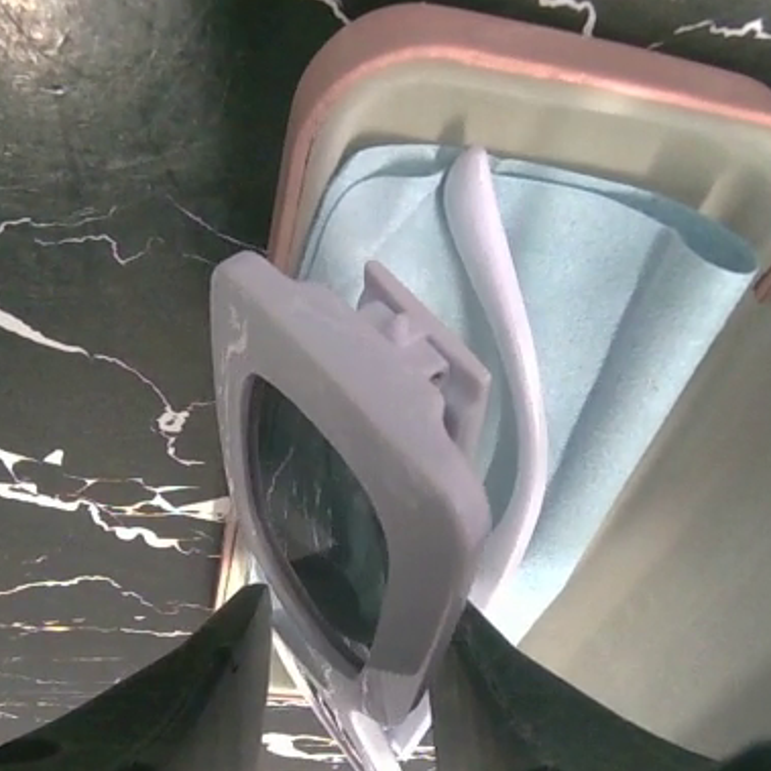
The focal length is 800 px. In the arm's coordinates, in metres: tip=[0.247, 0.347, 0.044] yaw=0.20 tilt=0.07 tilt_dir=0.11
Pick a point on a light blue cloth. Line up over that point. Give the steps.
Light blue cloth: at (631, 277)
Going straight down, the gripper lands at: (339, 492)
Gap right in the image: about 0.039 m
Gap up in the image: about 0.063 m
Image right, in the arm's axes = (cos(yaw), sin(yaw)) = (cos(0.20), sin(0.20)) = (0.980, 0.199)
Image up, in the arm's axes = (-sin(yaw), cos(yaw)) = (-0.199, 0.980)
Move = gap right * image right + gap up * image up = 0.039 * (0.980, 0.199) + 0.063 * (-0.199, 0.980) = (0.026, 0.070) m
Target = tip + move = (0.247, 0.347) + (0.026, 0.070) = (0.273, 0.417) m
Length of the move = sqrt(0.026^2 + 0.070^2) = 0.075 m
Lined up already (within 0.02 m)? 0.075 >= 0.02, so no
